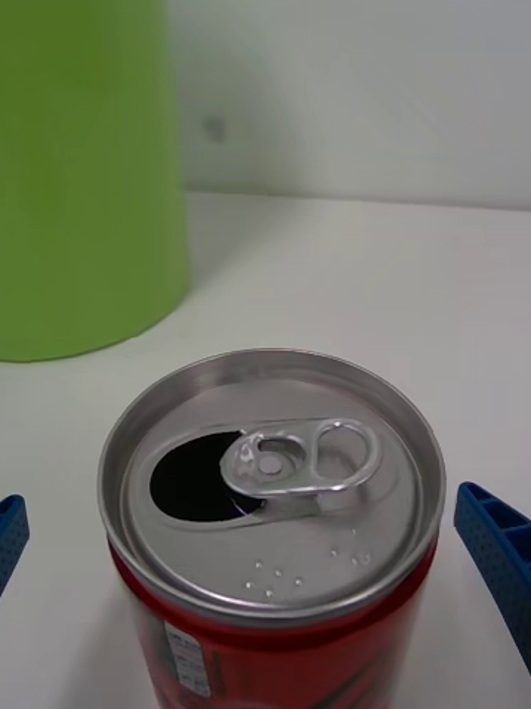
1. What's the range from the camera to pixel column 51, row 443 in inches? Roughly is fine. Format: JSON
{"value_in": 9}
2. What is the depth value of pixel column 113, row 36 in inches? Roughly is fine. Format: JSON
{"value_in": 9}
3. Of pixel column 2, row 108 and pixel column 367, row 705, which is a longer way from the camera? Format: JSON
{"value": "pixel column 2, row 108"}
